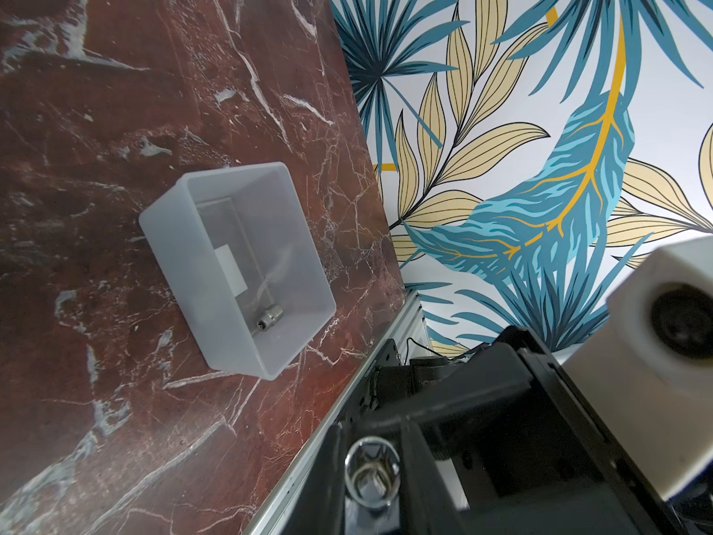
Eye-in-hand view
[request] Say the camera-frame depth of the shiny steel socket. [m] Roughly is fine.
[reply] 0.07
